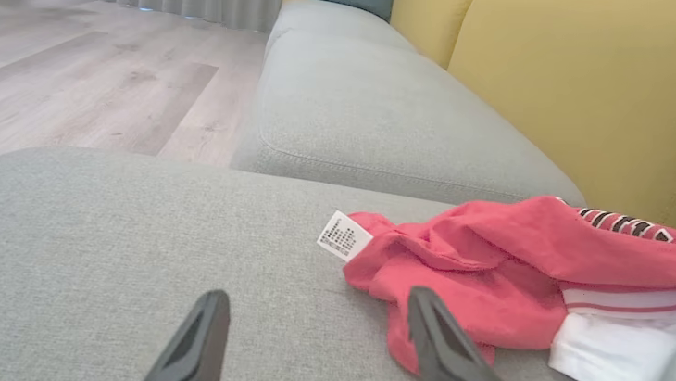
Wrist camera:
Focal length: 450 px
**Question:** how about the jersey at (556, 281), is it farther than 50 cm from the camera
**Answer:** No

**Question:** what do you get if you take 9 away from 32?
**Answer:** 32 minus 9 is 23.

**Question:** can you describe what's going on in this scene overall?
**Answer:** a crumpled pinkish-red garment with a white tag sticking out is lying on a grey sofa with yellow backrests. the two fingers of a gripper are at the bottom of the view, and there's a pale plank floor in the background.

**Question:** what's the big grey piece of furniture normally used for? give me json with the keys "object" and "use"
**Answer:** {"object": "sofa", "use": "sitting or lounging on"}

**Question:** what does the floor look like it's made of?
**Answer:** wood or wood-look planks

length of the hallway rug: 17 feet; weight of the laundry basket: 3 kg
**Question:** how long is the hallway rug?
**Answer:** the hallway rug is 17 feet long.

